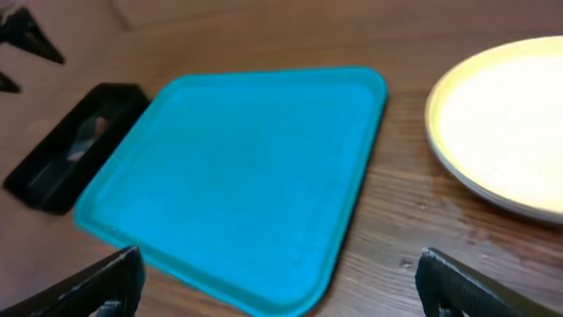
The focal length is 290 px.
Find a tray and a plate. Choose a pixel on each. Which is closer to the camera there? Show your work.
Tray: at (238, 177), depth ≈ 35.2 cm
Plate: at (501, 124), depth ≈ 25.9 cm
Depths: 25.9 < 35.2
Closer: plate
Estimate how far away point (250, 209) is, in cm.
31.8
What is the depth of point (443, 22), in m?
0.376
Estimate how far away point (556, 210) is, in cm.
18.9
